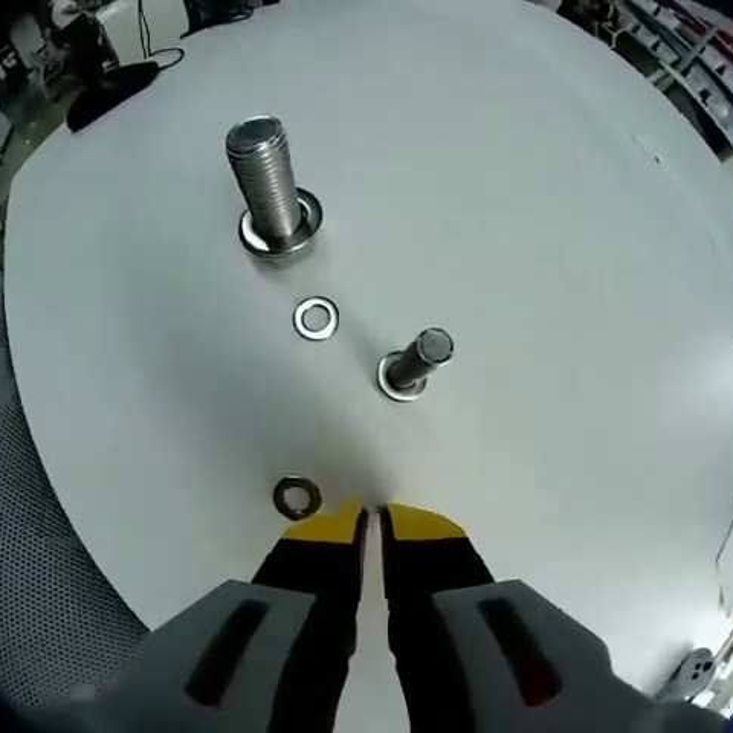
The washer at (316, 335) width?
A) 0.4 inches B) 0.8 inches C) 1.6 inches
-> B
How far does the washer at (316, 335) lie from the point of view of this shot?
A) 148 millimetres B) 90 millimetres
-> A
